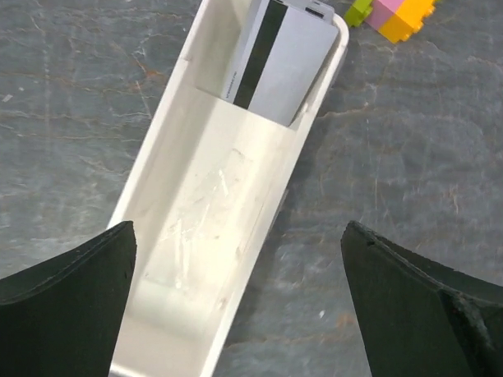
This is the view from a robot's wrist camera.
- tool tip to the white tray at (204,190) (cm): 14.0
